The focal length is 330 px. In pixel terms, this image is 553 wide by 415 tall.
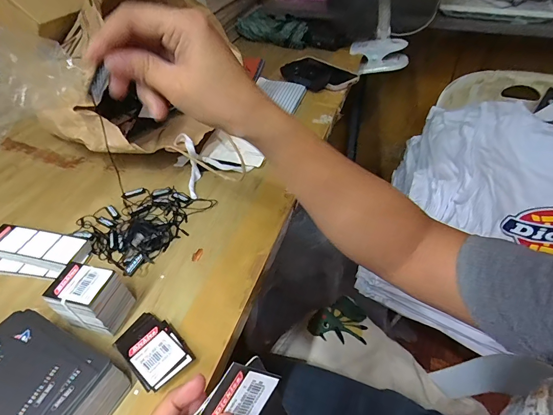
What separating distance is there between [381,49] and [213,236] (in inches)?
25.86

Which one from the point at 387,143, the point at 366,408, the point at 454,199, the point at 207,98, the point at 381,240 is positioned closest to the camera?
the point at 207,98

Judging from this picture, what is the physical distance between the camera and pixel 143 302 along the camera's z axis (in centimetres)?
33.5

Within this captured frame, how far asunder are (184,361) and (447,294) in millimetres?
237

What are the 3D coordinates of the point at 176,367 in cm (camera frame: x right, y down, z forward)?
(-8.5, 13.5, 28.1)

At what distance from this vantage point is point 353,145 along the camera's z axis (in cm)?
123.2

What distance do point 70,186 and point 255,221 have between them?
27.7 cm

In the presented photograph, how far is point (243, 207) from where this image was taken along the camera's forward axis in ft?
1.410

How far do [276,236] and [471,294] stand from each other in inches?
8.12

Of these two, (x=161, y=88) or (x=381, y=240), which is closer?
(x=161, y=88)

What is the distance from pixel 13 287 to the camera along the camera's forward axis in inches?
13.88

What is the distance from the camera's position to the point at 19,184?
479mm

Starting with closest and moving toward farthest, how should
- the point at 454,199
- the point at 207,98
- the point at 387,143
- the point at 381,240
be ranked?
the point at 207,98 → the point at 381,240 → the point at 454,199 → the point at 387,143

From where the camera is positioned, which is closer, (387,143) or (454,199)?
(454,199)

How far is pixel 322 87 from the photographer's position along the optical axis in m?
0.658

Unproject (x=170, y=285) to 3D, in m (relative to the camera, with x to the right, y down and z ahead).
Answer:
(-0.111, 0.082, 0.351)

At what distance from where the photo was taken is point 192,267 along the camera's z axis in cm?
36.7

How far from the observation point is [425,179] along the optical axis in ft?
2.220

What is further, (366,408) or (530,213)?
(530,213)

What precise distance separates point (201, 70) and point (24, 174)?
1.450ft

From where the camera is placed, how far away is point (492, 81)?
0.853 m

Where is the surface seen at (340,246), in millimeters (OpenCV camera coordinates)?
(60, 36, 309)

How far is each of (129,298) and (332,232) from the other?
204 millimetres
